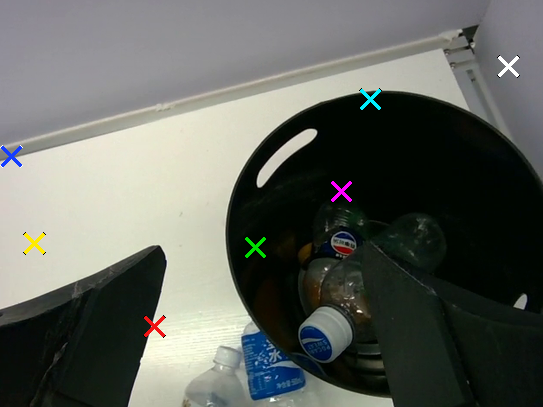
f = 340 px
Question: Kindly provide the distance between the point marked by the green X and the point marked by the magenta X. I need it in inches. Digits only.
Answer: 4.8

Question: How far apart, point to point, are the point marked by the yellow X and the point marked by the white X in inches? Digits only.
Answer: 30.6

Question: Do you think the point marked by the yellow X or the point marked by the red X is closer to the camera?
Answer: point marked by the red X

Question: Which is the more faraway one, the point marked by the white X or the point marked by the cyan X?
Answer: point marked by the white X

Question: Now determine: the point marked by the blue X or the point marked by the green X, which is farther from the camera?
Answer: point marked by the blue X

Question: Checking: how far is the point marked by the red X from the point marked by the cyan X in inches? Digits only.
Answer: 15.8

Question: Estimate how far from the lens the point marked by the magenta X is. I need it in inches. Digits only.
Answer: 13.8

